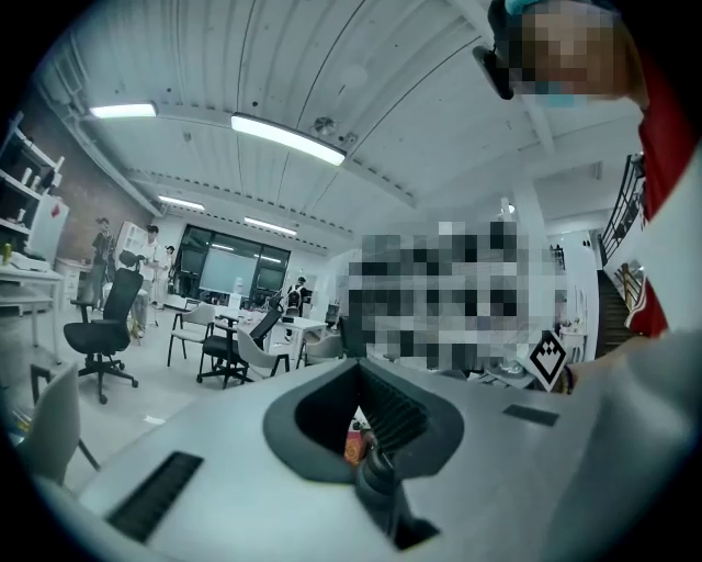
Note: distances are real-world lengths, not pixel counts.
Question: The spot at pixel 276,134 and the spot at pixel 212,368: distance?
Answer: 2.69 metres

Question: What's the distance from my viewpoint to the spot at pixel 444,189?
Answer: 2.04 metres

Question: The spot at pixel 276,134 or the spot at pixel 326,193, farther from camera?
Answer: the spot at pixel 326,193

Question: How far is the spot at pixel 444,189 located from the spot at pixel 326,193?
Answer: 1.89 metres

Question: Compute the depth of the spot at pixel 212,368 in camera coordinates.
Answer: 1.52 metres

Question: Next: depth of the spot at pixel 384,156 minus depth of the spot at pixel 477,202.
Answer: -0.35 metres

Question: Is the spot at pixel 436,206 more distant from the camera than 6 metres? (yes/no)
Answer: no

